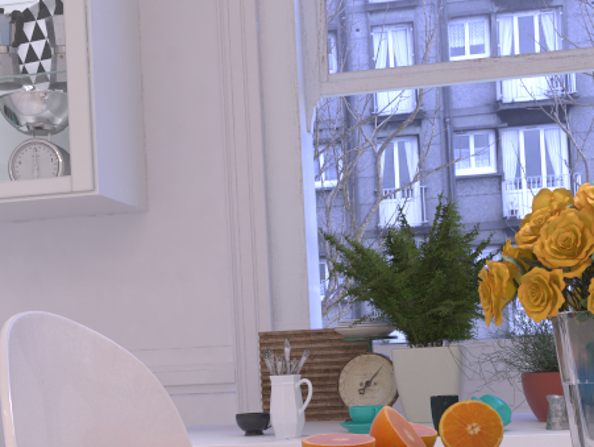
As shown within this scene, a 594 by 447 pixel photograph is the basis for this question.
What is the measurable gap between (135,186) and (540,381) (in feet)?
4.57

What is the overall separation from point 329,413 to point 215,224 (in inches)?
28.6

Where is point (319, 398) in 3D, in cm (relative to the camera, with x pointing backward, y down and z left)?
(-296, 45, -6)

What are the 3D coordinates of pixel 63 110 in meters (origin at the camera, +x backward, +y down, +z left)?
(-3.10, -0.30, 0.61)

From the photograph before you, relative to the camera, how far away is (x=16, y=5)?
3.15m

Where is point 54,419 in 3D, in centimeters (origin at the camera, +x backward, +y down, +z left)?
(-109, 19, 23)

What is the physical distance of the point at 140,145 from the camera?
3.42 meters

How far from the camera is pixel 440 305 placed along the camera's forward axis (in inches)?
103

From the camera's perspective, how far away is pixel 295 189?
134 inches

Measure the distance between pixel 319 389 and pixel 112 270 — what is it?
82cm

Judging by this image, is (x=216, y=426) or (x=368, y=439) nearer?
(x=368, y=439)

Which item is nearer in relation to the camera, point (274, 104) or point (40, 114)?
point (40, 114)

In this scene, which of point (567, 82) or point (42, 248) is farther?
point (567, 82)

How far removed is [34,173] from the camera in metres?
3.10

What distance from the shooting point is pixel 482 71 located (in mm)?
3411

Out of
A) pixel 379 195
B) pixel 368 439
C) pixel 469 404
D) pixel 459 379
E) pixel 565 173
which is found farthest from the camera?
pixel 565 173

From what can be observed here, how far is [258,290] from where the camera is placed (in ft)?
11.0

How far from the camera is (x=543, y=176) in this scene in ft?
21.4

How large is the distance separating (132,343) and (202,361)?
0.22 meters

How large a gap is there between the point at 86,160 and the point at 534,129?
13.0 ft

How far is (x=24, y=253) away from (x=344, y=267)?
121 cm

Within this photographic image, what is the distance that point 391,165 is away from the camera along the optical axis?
22.0 feet

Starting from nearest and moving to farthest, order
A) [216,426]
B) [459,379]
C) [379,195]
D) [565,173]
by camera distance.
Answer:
[459,379] < [216,426] < [379,195] < [565,173]
